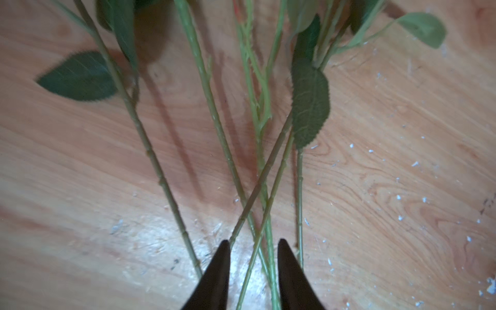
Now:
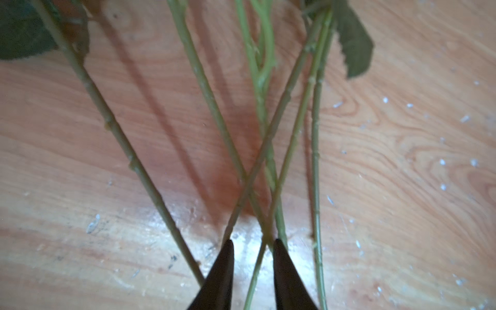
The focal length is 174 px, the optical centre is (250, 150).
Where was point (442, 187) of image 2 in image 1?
[399, 218]
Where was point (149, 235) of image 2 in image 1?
[158, 240]
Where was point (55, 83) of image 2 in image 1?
[106, 117]
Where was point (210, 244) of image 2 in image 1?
[207, 251]
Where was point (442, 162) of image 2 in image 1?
[398, 197]
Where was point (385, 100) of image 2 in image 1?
[351, 145]
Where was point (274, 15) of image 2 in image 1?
[269, 81]
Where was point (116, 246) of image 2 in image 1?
[131, 247]
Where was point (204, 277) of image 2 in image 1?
[204, 271]
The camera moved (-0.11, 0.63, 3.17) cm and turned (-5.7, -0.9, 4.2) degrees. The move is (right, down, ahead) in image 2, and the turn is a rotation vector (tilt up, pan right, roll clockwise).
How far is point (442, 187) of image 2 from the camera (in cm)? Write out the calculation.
In image 1: (399, 218)
Lens distortion: small
Without the rotation = (399, 218) rotated by (5.7, 0.9, -4.2) degrees = (403, 189)
Shift in x = 403 - 442 = -39 px
Pixels from centre = 403 - 250 = 153 px
Depth = (focal length × move right - pixels from centre × move ahead) / shift = (174 × (-0.11) - 153 × 3.17) / (-39) = (-19.14 - 485.01) / (-39) = -504.15 / (-39) = 12.9 cm
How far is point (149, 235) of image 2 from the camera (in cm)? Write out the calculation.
In image 1: (158, 240)
Lens distortion: small, but non-square pixels can throw off triangulation
Estimated depth ≈ 10.4 cm
